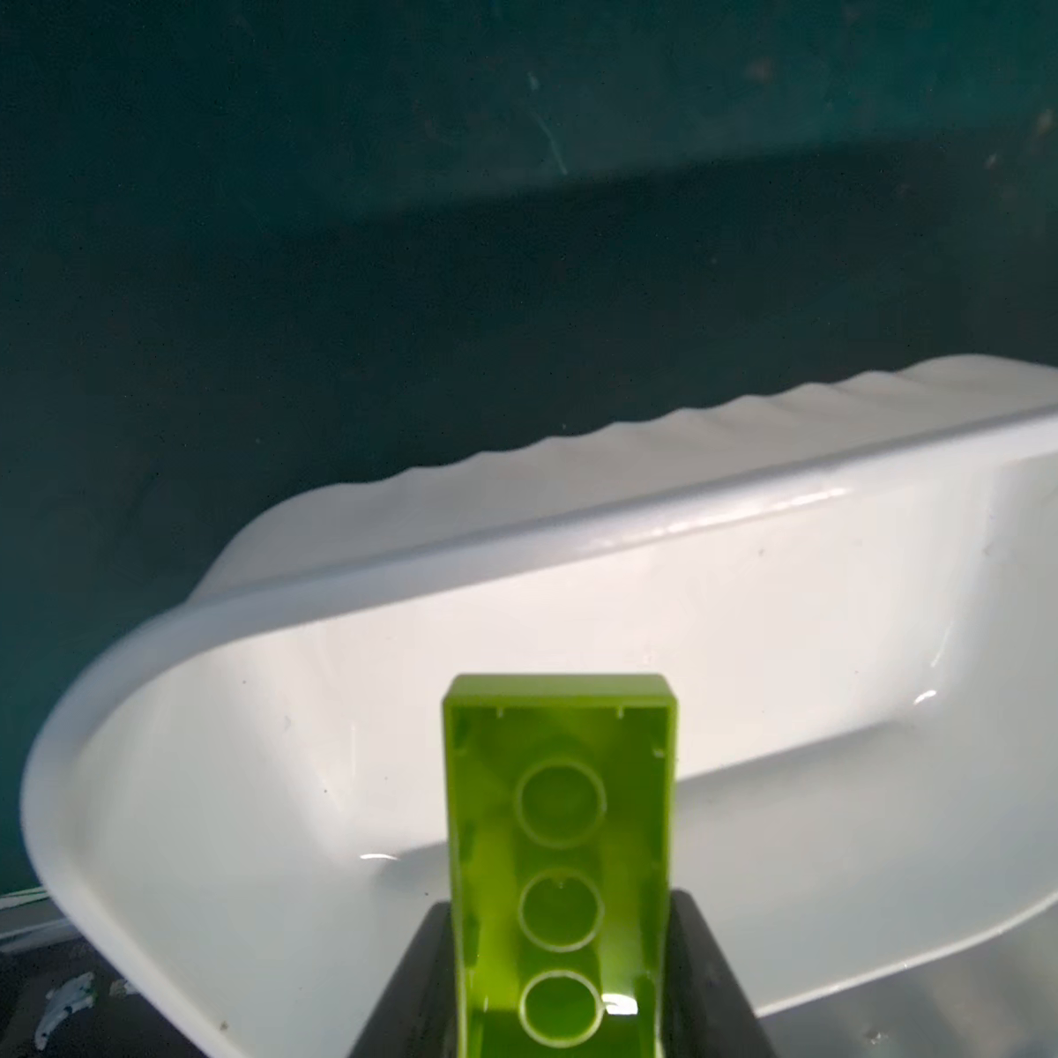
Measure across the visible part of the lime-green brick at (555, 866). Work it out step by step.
Actual size ≈ 3.1 cm
Edge pixels: (451, 866), (668, 866)
Apparent size = 668 − 451 = 217 px
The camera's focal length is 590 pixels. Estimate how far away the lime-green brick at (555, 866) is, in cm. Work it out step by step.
Depth = focal length × actual size / apparent size = 590 × 3.1 / 217 = 8.4 cm
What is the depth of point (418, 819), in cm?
19.3
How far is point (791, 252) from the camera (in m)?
0.129
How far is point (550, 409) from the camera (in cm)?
13.6
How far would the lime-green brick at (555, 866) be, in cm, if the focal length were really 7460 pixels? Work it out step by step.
Depth = focal length × actual size / apparent size = 7460 × 3.1 / 217 = 106.6 cm
